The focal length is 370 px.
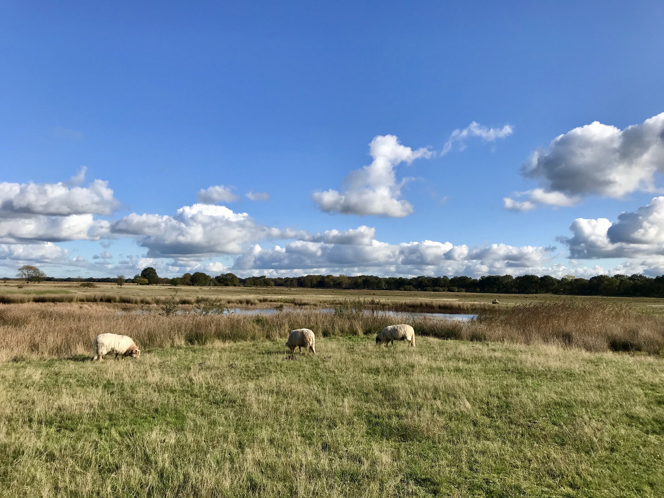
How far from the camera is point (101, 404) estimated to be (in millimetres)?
8000

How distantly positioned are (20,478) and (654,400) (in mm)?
12442

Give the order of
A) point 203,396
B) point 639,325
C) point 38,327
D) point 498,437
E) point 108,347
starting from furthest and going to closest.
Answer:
point 639,325
point 38,327
point 108,347
point 203,396
point 498,437

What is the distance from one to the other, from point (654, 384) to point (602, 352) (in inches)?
259

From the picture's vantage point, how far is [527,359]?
13008 mm

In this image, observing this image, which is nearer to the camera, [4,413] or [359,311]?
[4,413]

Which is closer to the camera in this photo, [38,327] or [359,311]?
[38,327]

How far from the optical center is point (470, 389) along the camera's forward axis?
9070mm

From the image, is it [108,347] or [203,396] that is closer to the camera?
[203,396]

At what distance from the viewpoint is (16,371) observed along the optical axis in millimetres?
11008

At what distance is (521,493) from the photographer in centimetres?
474

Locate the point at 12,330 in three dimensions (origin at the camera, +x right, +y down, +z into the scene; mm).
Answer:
(-13398, 3393, 15305)

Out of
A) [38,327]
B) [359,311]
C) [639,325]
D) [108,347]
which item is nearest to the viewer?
[108,347]

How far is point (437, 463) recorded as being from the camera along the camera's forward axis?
17.9 feet

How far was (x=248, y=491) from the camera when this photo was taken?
4.70 meters

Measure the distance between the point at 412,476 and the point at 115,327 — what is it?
17.4 m

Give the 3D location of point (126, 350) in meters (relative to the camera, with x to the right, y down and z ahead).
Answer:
(-7.73, 3.82, 13.73)

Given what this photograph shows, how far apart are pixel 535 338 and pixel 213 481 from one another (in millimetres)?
18689

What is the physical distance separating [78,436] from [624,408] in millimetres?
10986

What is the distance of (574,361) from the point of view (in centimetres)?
1314

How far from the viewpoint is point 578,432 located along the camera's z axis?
6559mm

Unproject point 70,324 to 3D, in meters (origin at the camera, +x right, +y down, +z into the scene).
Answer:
(-12.68, 3.68, 17.70)

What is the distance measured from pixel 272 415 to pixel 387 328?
32.9 feet
